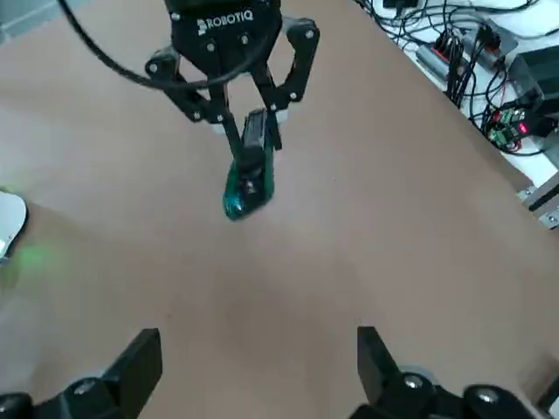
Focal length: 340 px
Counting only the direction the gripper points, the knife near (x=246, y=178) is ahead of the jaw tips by 119 millimeters.
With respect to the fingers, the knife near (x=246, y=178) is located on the left.
